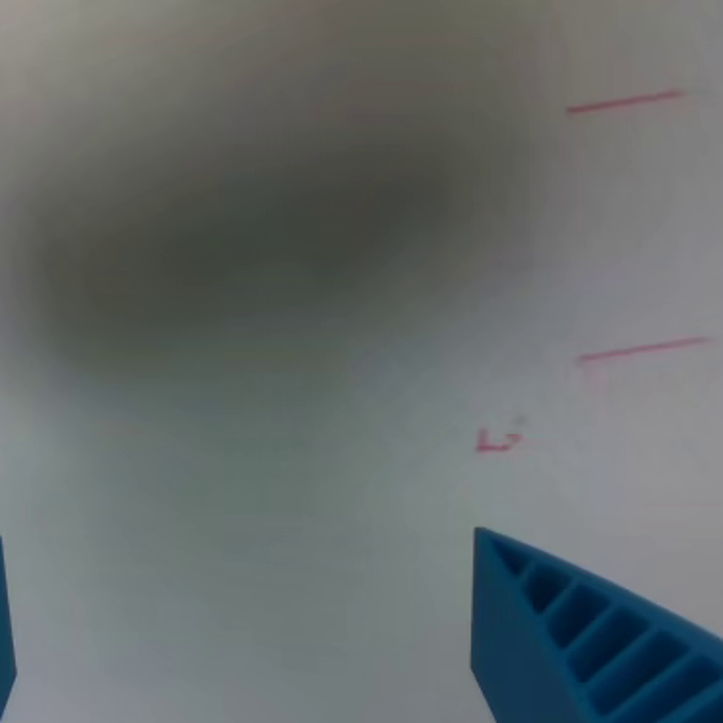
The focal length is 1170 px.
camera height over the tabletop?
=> The camera is at 32.1 cm.
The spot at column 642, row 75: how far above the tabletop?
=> Its height is 0.0 cm.
